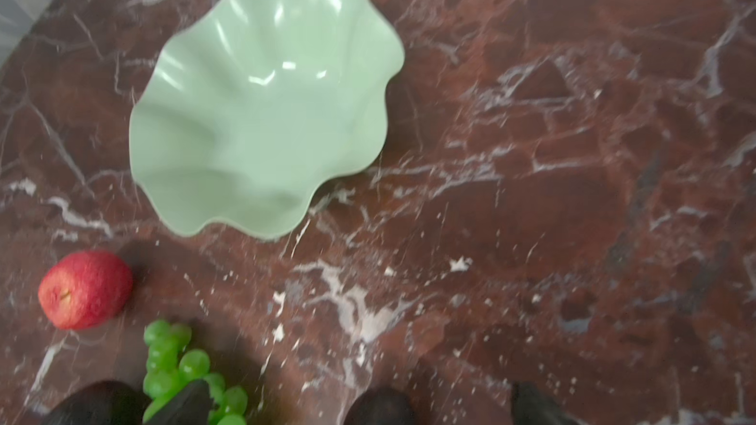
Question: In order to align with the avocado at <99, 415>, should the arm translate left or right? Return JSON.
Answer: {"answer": "left"}

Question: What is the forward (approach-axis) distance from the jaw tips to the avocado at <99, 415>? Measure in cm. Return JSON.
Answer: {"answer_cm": 7.3}

